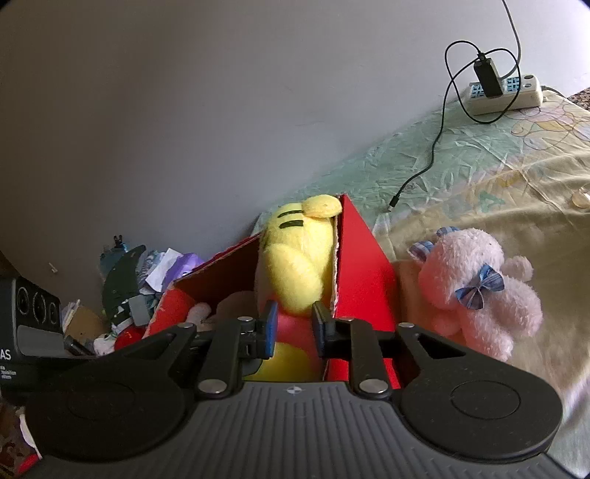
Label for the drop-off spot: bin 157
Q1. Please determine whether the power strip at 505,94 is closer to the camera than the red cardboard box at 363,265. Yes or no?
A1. no

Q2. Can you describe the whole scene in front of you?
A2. A red box holding soft toys, including a yellow one, sits beyond your black gripper, and a fluffy pink toy with a blue bow lies on the cloth-covered surface to the right. A white power strip with a black adapter and cable is further back near a plain wall. A pile of assorted items is on the left.

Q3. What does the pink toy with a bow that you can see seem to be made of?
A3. It seems to be made of soft, fluffy plush fabric.

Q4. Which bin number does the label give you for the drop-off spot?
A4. The label gives bin 157.

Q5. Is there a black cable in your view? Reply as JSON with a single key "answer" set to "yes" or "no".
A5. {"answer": "yes"}

